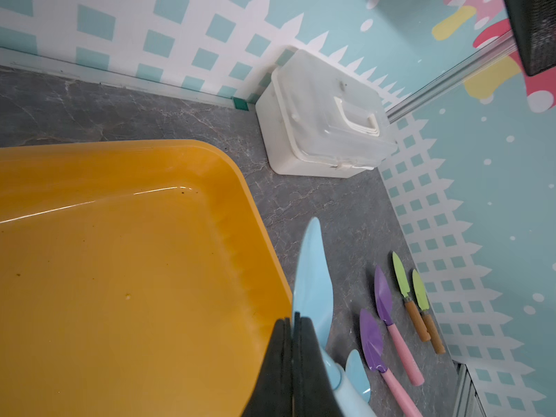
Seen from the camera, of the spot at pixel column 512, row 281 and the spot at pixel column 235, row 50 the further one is the spot at pixel column 512, row 281.
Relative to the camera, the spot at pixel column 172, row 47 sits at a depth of 30 centimetres.
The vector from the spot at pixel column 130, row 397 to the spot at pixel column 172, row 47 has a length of 35 centimetres.
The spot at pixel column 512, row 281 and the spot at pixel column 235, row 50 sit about 80 centimetres from each other.
